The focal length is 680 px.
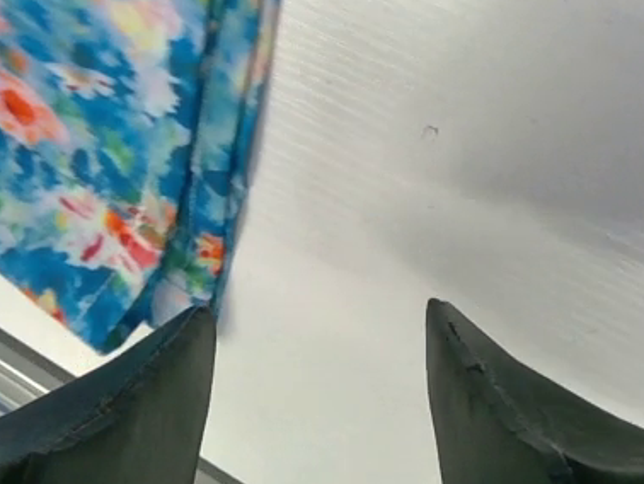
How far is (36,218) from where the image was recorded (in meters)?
0.24

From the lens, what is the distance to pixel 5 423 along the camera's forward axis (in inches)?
3.40

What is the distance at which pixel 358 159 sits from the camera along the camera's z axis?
0.18 m

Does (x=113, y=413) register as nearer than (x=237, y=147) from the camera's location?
Yes

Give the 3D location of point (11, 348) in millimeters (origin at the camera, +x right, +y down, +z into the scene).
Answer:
(-188, 64, 412)

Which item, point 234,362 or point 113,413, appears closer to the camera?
point 113,413

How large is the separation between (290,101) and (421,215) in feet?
0.15

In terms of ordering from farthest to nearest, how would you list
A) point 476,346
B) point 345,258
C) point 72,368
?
point 72,368, point 345,258, point 476,346

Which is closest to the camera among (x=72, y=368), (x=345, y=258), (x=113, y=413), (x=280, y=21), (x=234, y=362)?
(x=113, y=413)

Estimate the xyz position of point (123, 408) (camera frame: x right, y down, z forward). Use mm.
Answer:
(-26, 22, 89)

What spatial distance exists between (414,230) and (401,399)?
7.7 cm

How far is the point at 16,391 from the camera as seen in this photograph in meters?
0.43

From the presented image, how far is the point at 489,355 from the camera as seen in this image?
0.11 metres

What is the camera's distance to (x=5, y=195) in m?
0.24

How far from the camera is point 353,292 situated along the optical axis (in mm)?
211

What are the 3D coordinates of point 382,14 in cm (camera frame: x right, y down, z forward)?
(1.3, -5.0, 14.8)

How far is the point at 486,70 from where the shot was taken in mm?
144

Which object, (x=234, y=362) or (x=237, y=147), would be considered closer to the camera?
(x=237, y=147)

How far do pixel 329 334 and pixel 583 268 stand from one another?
94mm

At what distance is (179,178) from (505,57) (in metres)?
0.11

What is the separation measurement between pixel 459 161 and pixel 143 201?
4.20 inches

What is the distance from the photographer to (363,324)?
0.715 ft

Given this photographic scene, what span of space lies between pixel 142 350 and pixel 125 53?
4.05 inches
